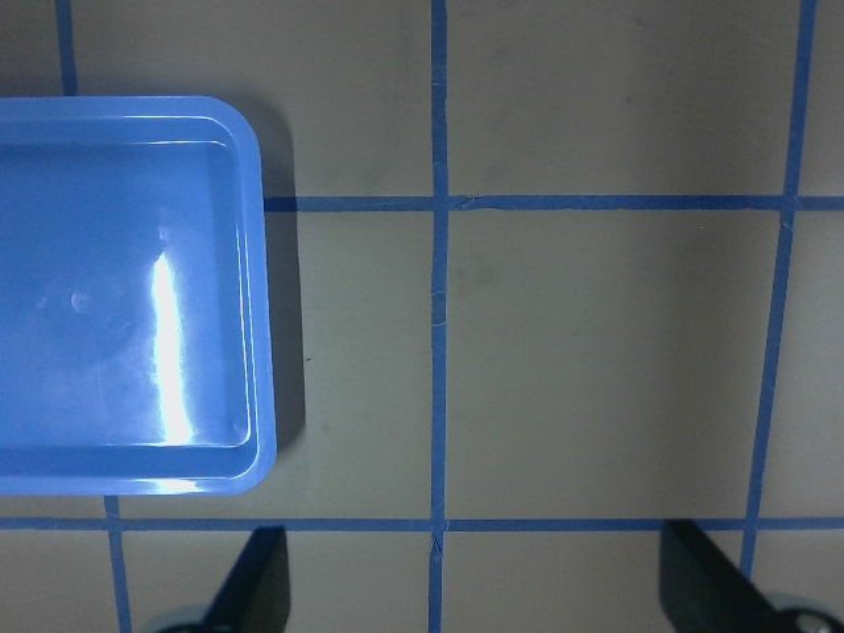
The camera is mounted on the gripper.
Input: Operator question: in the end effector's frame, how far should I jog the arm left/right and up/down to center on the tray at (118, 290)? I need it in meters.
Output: left 0.228 m; up 0.046 m
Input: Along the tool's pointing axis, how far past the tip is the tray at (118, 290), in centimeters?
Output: around 27.5 cm
